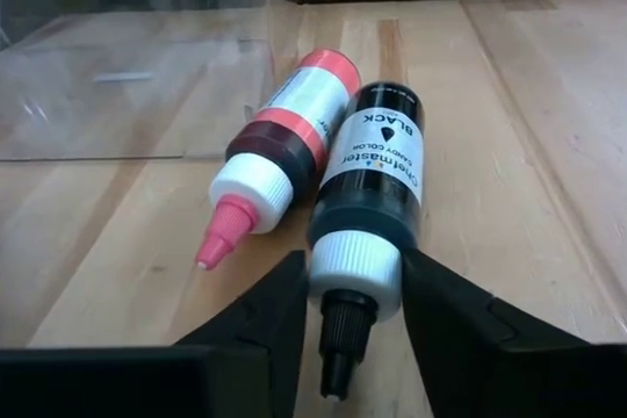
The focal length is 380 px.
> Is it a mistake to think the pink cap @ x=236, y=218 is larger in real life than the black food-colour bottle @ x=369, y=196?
yes
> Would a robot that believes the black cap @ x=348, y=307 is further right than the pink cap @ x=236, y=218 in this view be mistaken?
no
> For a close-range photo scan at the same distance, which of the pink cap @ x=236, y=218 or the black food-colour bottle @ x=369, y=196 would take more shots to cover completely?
the black food-colour bottle
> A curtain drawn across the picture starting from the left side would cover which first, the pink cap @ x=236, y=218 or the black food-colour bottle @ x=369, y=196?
the pink cap
